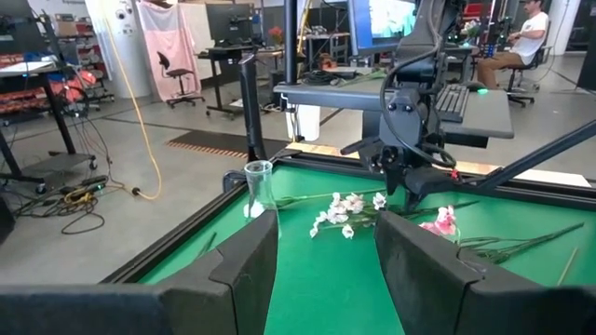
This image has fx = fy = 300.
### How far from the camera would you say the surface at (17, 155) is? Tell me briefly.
Maybe 2.99 m.

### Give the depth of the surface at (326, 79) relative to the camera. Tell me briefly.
About 1.12 m from the camera.

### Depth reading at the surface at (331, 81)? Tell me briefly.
Roughly 1.11 m.

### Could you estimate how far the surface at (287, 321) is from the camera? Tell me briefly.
Around 0.39 m.

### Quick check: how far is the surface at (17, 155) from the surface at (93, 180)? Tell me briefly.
About 1.09 m, straight-line.

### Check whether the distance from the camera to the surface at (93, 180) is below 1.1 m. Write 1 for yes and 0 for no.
0

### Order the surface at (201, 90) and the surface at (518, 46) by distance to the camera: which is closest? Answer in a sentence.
The surface at (518, 46) is closer to the camera.

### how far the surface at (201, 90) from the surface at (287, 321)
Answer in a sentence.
I'd say 5.47 m.

